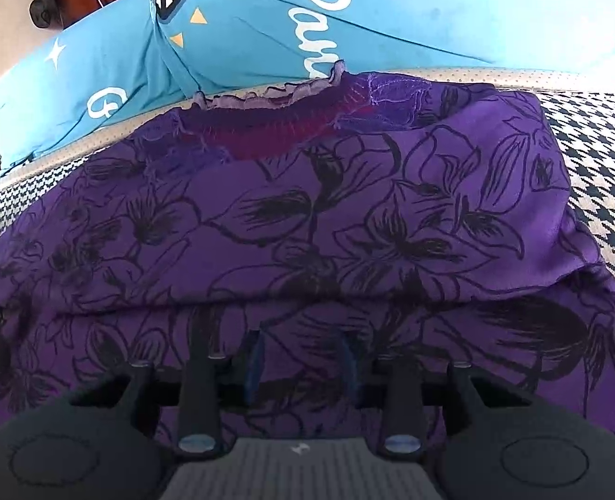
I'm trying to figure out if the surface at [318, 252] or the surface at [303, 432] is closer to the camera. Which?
surface at [303, 432]

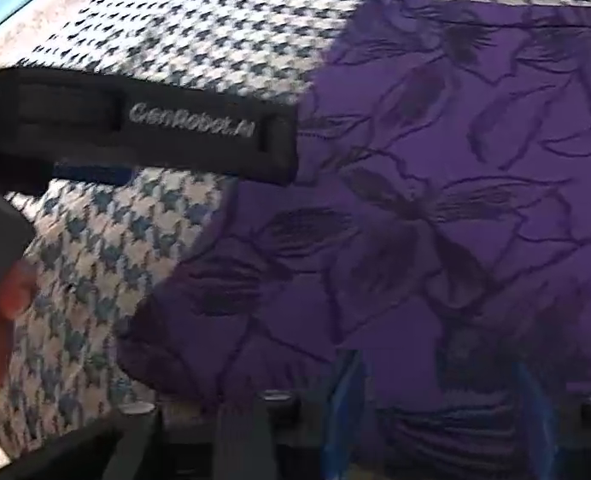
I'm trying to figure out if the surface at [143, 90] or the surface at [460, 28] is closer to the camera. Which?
surface at [143, 90]

